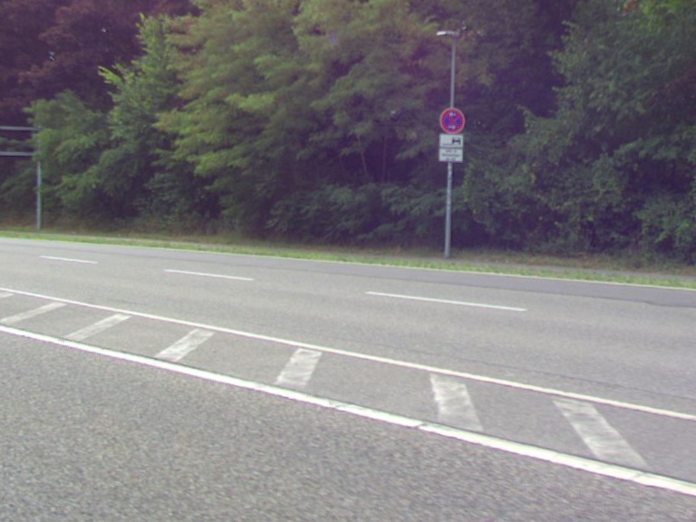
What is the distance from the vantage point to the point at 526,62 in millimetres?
24247

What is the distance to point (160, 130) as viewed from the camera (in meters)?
30.4

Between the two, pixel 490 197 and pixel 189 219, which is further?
pixel 189 219

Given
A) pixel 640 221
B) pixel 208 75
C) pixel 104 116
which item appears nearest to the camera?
pixel 640 221

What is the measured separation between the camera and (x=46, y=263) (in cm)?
2117

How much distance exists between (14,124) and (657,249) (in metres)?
36.0

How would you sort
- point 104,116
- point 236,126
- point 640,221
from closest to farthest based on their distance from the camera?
1. point 640,221
2. point 236,126
3. point 104,116

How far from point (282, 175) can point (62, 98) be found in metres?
15.2

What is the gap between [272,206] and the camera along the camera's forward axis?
30.2m

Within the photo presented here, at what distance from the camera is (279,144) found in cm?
2727

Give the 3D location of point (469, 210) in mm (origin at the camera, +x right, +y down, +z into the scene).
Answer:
(2982, -1189, 21809)

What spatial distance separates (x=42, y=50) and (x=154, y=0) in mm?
11658

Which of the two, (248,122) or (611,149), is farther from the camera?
(248,122)

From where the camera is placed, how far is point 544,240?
2146 centimetres

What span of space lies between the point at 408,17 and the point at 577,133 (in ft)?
17.8

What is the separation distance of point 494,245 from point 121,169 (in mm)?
17283

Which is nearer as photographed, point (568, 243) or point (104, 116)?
point (568, 243)

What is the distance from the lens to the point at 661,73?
19290 millimetres

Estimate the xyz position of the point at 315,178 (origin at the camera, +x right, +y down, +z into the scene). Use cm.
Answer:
(-98, -259, 2918)

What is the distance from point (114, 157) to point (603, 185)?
22518 mm

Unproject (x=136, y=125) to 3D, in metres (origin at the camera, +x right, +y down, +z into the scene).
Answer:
(-7.53, -4.80, 33.56)

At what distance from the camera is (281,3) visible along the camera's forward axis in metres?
25.5

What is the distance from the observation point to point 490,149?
23.4 meters
